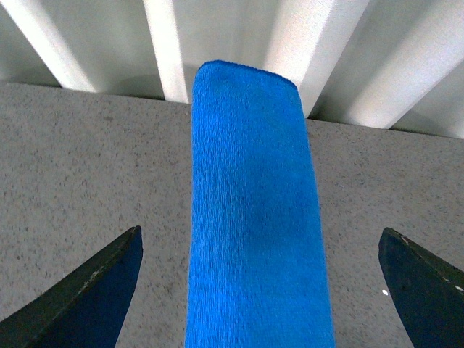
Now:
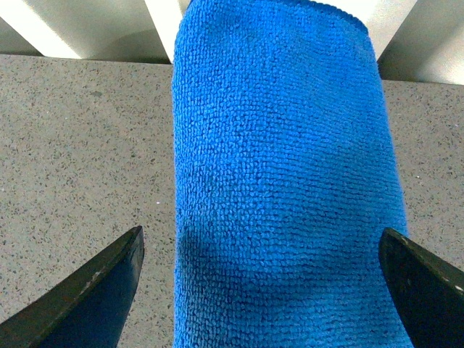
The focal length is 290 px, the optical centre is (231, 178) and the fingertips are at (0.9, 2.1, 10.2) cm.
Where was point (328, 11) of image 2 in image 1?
[274, 76]
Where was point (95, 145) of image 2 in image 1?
[106, 156]
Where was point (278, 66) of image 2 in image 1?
[248, 102]
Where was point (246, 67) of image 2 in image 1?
[232, 101]
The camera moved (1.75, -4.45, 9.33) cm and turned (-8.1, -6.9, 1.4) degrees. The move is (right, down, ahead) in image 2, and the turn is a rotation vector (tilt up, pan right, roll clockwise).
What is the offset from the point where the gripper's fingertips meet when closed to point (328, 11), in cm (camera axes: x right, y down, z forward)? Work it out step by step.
Match in image 1: (274, 76)
Lens distortion: small
Corrected for the turn = (274, 76) rotated by (8.1, 6.9, -1.4) degrees = (311, 22)
Parallax in x = 311 - 328 = -17 px
Pixels from centre = 311 - 231 = 80 px
Depth = (focal length · move right - pixels from centre · move ahead) / parallax = (290 · 1.75 - 80 · 9.33) / (-17) = (507.5 - 746.4) / (-17) = -238.9 / (-17) = 14.1 cm
Right of the camera = (x - centre x) · depth / focal length = (328 - 231) · 14.1 / 290 = 4.7 cm
Down from the camera = (y - centre y) · depth / focal length = (11 - 178) · 14.1 / 290 = -8.1 cm
From the fingertips = (right, down, depth) - fingertips = (4.7, -8.1, 14.1) - (0.9, 2.1, 10.2) = (3.8, -10.2, 3.9) cm
If I closed now, would that point be between the fingertips? no
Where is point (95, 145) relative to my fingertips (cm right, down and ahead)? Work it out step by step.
Match in image 1: (106, 156)
Lens distortion: small
Corrected for the turn = (106, 156) rotated by (8.1, 6.9, -1.4) degrees = (143, 118)
Parallax in x = 143 - 95 = 48 px
Pixels from centre = 143 - 231 = -88 px
Depth = (focal length · move right - pixels from centre · move ahead) / parallax = (290 · 1.75 - (-88) · 9.33) / 48 = (507.5 - (-821.04)) / 48 = 1328.54 / 48 = 27.7 cm
Right of the camera = (x - centre x) · depth / focal length = (95 - 231) · 27.7 / 290 = -13.0 cm
Down from the camera = (y - centre y) · depth / focal length = (145 - 178) · 27.7 / 290 = -3.2 cm
From the fingertips = (right, down, depth) - fingertips = (-13.0, -3.2, 27.7) - (0.9, 2.1, 10.2) = (-13.9, -5.3, 17.5) cm
If I closed now, would that point be between the fingertips? no
